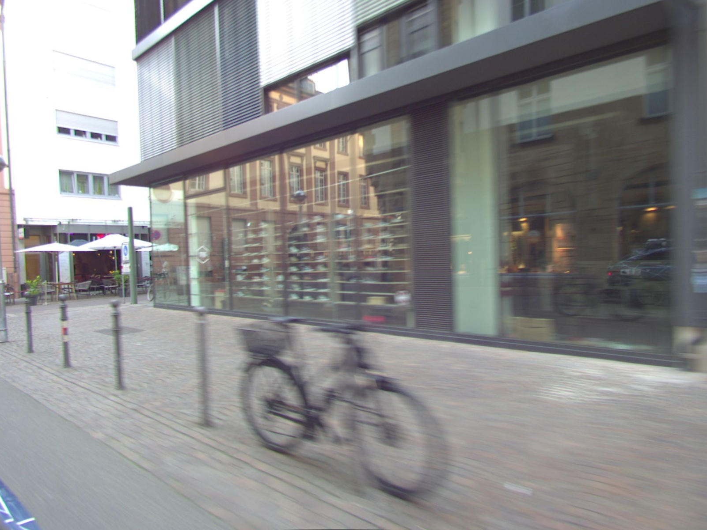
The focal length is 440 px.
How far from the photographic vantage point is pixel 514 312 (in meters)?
6.32

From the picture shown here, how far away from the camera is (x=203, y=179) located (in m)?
12.0

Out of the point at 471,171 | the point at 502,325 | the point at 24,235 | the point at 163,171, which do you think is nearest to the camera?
the point at 502,325

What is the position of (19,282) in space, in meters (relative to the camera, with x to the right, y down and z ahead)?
(-15.43, 0.76, 19.91)

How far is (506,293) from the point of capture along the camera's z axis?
6.52m

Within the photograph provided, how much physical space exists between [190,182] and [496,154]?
884 centimetres

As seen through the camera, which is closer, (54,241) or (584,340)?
(584,340)

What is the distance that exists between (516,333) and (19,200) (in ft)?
74.5

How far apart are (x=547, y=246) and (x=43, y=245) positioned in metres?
23.0

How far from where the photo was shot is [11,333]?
10.1m

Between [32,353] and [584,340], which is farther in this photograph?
[32,353]

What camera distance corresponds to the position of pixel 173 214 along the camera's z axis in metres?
25.8

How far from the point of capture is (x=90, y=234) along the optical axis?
22306mm

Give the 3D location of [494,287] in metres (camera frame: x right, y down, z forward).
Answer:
(2.19, 0.33, 6.90)

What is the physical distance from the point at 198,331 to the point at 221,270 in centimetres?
377

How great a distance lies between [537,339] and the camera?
6282 mm

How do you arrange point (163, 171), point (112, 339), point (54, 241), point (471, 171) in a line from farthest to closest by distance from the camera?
point (54, 241)
point (163, 171)
point (112, 339)
point (471, 171)

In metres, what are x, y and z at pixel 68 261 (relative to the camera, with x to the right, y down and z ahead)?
(-14.16, -0.15, 21.49)

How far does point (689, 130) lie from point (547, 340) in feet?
9.60

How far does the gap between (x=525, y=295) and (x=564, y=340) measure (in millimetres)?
799

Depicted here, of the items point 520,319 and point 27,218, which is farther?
point 27,218

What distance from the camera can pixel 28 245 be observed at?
2139 centimetres

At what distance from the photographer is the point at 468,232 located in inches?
280
